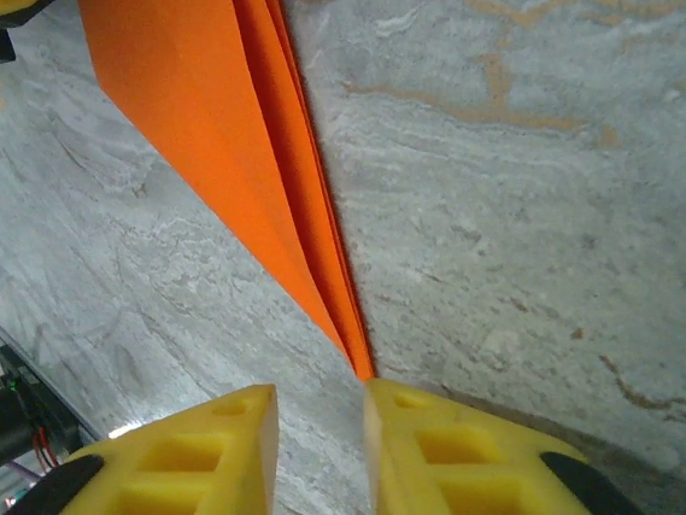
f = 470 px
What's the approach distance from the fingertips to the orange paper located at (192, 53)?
Estimated 5.8 cm.

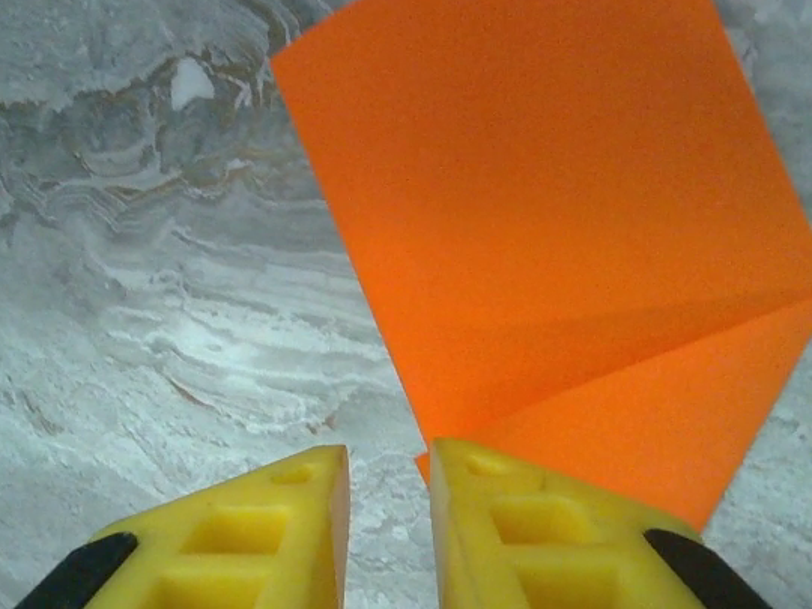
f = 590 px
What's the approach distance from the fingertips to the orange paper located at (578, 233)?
Estimated 5.6 cm.

